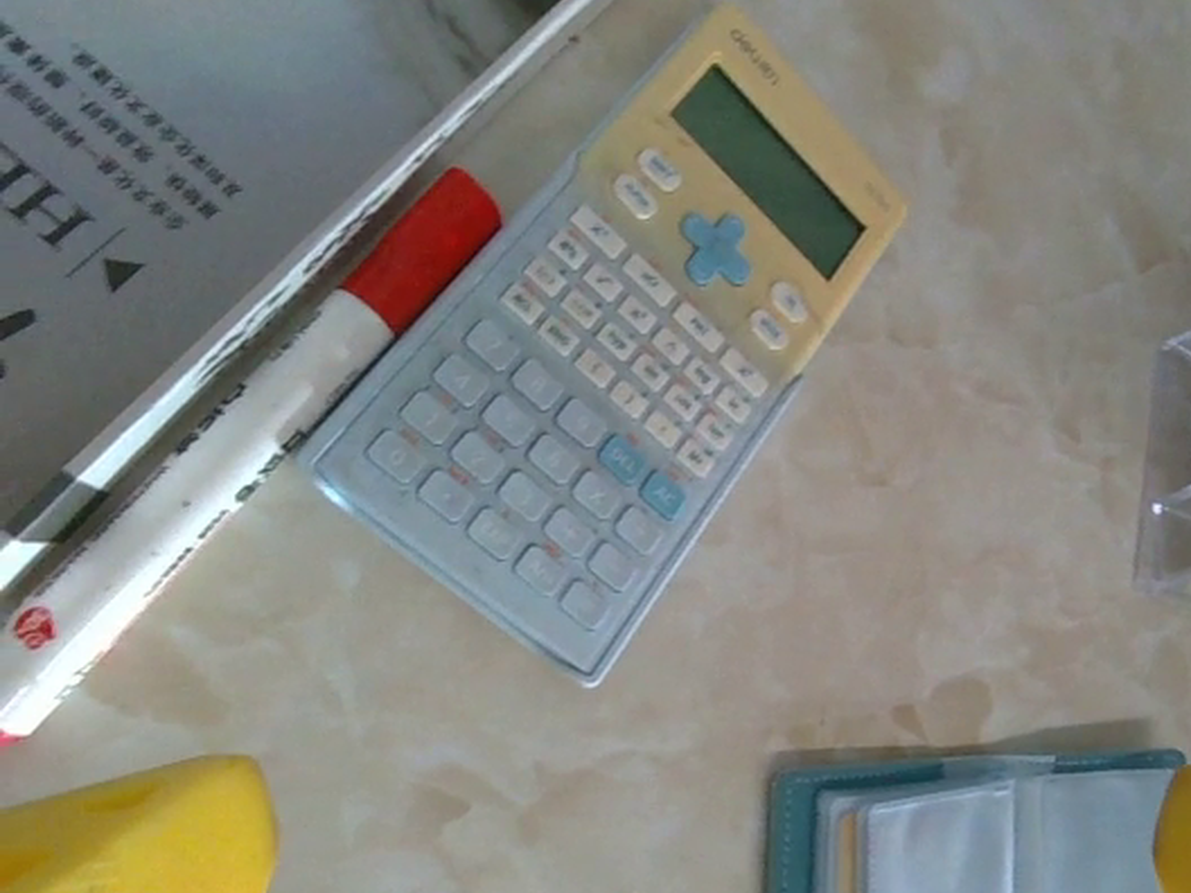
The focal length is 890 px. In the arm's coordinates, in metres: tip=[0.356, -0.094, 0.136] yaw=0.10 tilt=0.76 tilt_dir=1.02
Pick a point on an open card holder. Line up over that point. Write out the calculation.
Open card holder: pixel (971, 891)
Where the gripper would land: (442, 692)
Offset right in the image ≈ 0.148 m
Offset up in the image ≈ -0.061 m
Image right, in the arm's axes = (cos(yaw), sin(yaw)) = (cos(0.10), sin(0.10)) = (0.995, 0.100)
Image up, in the arm's axes = (-sin(yaw), cos(yaw)) = (-0.100, 0.995)
Move = offset right · image right + offset up · image up = 0.148 · (0.995, 0.100) + (-0.061) · (-0.100, 0.995) = (0.153, -0.046) m
New position = tip + move = (0.356, -0.094) + (0.153, -0.046) = (0.509, -0.140) m
Distance to move = √(0.153² + (-0.046)²) = 0.160 m
Lined up before the move (within 0.02 m)? 0.160 ≥ 0.02, so no
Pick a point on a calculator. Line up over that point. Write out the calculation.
Calculator: pixel (610, 341)
Where the gripper would land: (442, 692)
Offset right in the image ≈ 0.030 m
Offset up in the image ≈ 0.080 m
Image right, in the arm's axes = (cos(yaw), sin(yaw)) = (cos(0.10), sin(0.10)) = (0.995, 0.100)
Image up, in the arm's axes = (-sin(yaw), cos(yaw)) = (-0.100, 0.995)
Move = offset right · image right + offset up · image up = 0.030 · (0.995, 0.100) + 0.080 · (-0.100, 0.995) = (0.022, 0.083) m
New position = tip + move = (0.356, -0.094) + (0.022, 0.083) = (0.378, -0.011) m
Distance to move = √(0.022² + 0.083²) = 0.086 m
Lined up before the move (within 0.02 m)? 0.086 ≥ 0.02, so no
